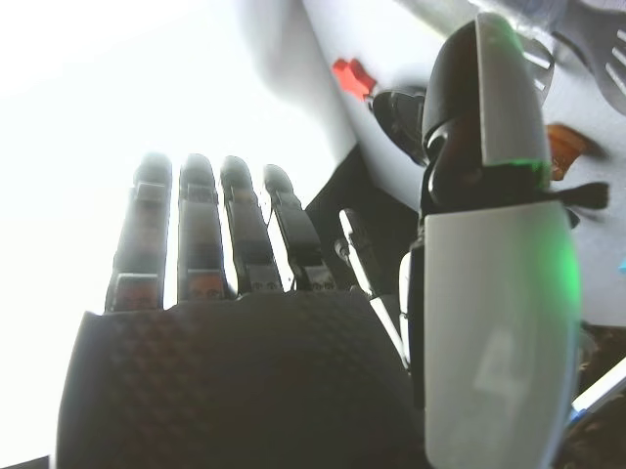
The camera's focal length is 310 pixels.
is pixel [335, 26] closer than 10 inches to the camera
no

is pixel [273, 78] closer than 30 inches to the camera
yes

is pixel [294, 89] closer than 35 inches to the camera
yes

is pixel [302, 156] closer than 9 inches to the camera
no

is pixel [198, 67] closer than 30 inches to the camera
yes

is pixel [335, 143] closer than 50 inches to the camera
yes

